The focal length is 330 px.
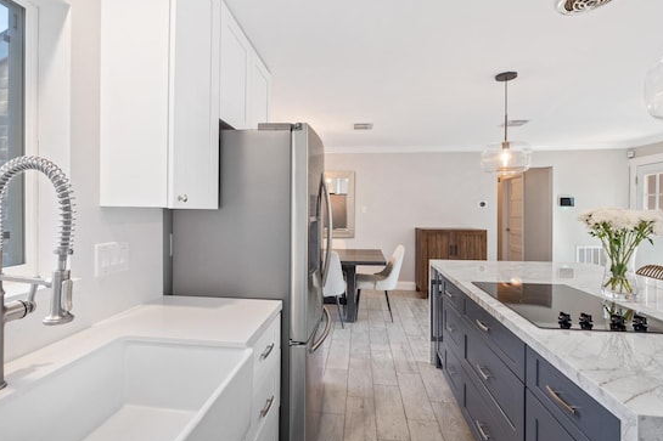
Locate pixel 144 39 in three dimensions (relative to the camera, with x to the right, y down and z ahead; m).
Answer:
(-0.69, -0.67, 1.17)

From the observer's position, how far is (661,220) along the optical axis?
1.48 m

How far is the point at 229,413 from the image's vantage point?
847mm

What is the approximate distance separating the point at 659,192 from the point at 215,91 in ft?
20.7

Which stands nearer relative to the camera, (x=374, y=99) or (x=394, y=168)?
(x=374, y=99)

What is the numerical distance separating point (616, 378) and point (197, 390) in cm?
121

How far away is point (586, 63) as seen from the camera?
94.6 inches

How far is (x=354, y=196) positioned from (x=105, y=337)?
15.6 ft

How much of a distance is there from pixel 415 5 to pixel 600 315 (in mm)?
1701

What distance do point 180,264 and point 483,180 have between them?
520cm

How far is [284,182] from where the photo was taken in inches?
62.5

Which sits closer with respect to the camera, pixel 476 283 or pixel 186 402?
pixel 186 402

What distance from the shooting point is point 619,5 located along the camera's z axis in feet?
5.57

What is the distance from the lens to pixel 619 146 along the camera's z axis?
5389 millimetres

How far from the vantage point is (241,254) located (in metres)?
1.61

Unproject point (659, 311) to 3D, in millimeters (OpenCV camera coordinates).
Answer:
(1444, 399, 1485)

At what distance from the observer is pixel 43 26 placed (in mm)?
1058

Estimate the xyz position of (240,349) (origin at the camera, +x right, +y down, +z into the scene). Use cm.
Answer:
(-30, 42, 107)

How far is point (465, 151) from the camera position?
5561 millimetres

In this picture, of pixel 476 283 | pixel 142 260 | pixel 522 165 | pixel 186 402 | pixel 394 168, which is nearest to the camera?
pixel 186 402

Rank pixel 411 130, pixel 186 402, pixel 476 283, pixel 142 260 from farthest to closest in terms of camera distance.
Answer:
pixel 411 130
pixel 476 283
pixel 142 260
pixel 186 402

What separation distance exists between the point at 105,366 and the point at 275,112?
305 centimetres

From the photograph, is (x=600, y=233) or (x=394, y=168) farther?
(x=394, y=168)
